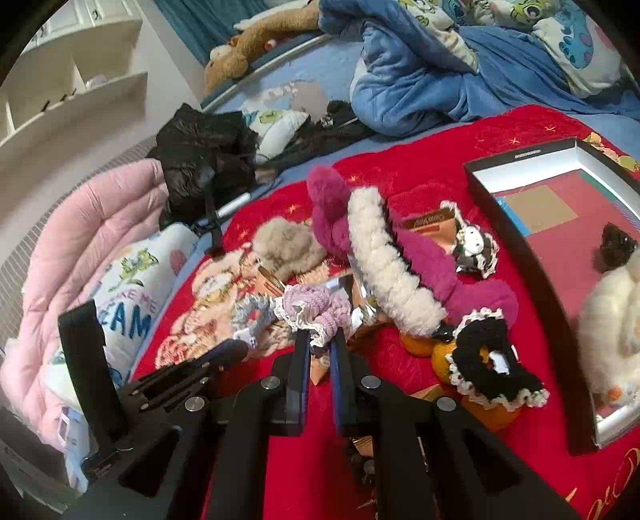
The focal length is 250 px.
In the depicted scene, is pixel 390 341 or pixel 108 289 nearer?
pixel 390 341

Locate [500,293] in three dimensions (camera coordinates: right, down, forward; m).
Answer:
(0.120, 0.015, 0.130)

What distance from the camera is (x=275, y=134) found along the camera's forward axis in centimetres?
94.5

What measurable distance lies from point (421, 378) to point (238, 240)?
454mm

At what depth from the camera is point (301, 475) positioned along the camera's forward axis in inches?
5.09

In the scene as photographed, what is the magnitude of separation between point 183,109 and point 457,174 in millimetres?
1385

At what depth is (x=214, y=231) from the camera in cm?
70.9

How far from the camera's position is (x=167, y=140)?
823 millimetres

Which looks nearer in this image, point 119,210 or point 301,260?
point 301,260

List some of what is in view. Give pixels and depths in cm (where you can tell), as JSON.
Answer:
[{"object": "cream fleecy hair band", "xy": [389, 260]}, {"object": "lilac crocheted scrunchie", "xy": [315, 305], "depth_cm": 13.3}, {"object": "open black box", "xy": [521, 248], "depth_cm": 14.8}]

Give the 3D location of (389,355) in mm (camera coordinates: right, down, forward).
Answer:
(56, 67, 182)

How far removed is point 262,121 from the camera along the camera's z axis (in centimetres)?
95.6

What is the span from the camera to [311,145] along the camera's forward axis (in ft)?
2.666

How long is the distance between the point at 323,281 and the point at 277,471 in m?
0.203

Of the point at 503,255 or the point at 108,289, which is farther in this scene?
the point at 108,289

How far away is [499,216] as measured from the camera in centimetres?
18.2

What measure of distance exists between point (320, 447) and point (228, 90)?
1.408 meters

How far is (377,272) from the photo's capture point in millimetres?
151
